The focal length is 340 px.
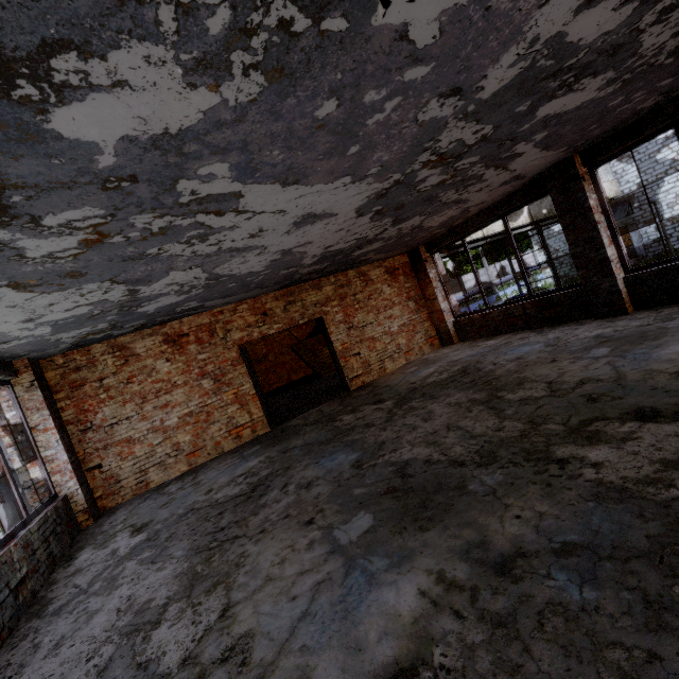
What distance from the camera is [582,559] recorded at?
191cm

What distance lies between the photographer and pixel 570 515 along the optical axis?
2.26 m

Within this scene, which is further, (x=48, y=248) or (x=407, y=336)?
(x=407, y=336)

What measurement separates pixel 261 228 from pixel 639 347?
17.4ft

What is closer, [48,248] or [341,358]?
[48,248]

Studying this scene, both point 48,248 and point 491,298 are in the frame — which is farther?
point 491,298

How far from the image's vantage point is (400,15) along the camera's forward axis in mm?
1882

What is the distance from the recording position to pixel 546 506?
2410 mm

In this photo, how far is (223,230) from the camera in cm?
383

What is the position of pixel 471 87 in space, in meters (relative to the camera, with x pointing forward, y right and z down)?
(2.86, 1.11, -2.12)

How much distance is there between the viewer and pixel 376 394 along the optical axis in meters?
7.82

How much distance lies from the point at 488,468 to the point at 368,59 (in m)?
3.34

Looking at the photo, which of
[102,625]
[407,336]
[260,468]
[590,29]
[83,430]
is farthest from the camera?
[407,336]

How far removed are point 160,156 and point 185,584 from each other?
361cm

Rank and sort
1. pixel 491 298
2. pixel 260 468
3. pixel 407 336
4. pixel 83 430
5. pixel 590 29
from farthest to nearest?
pixel 491 298
pixel 407 336
pixel 83 430
pixel 260 468
pixel 590 29

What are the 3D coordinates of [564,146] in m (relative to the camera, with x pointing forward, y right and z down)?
(5.68, 3.77, -3.22)

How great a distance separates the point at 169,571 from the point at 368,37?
4789 mm

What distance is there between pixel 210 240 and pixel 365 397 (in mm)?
5125

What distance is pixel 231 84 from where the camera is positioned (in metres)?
1.91

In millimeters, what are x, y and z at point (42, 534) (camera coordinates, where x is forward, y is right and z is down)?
(4727, -4128, 2710)

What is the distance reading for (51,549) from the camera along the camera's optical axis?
479cm

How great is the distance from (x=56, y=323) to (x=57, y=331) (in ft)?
1.76

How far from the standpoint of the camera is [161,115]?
6.37 feet
